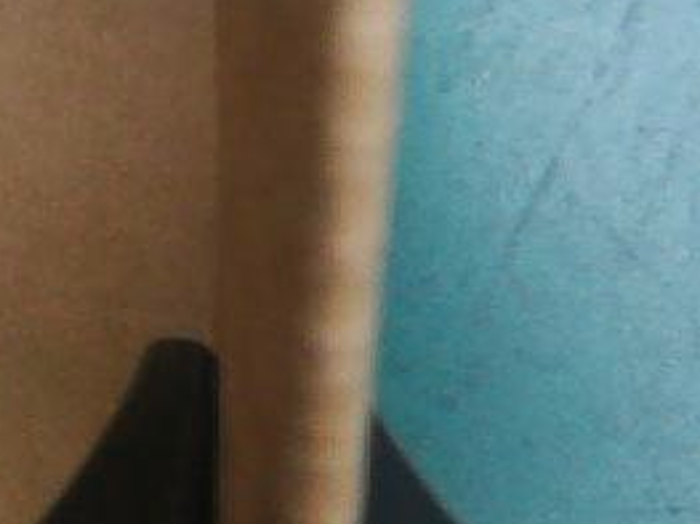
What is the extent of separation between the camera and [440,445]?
0.836 feet

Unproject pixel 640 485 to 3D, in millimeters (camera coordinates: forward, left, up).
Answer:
(253, -52, -40)

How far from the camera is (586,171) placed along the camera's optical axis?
25.1 cm

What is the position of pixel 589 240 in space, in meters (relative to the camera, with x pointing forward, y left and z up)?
(0.252, -0.044, 0.004)

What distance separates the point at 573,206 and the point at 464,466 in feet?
0.173

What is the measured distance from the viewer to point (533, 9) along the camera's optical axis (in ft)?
0.821

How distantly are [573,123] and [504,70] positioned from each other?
0.016 meters

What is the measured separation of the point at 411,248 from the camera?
0.253 meters

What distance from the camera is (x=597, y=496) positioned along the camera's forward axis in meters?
0.254

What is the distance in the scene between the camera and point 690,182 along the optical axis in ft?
0.822

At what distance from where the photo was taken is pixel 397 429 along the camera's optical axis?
25.5 cm

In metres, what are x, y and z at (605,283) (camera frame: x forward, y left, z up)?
(0.252, -0.047, -0.003)

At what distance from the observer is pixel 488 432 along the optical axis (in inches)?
10.01

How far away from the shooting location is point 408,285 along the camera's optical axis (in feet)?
0.833
